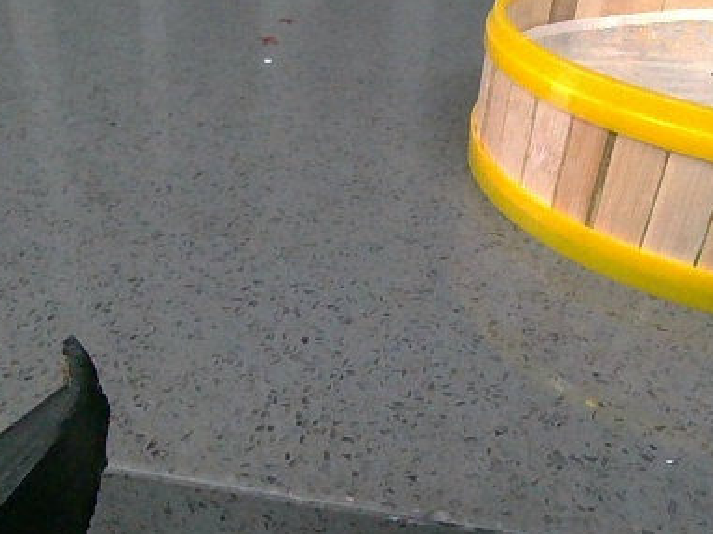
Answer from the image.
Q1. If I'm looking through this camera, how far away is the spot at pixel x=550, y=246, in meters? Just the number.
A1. 0.274

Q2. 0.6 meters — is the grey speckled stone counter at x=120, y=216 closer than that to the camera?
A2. Yes.

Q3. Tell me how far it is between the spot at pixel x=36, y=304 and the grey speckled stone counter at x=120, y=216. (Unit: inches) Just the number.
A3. 2.2

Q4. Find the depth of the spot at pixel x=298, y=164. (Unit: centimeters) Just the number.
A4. 32.2

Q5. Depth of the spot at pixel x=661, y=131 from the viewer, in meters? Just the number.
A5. 0.227

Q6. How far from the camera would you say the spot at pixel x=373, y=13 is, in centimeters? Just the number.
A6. 54.3

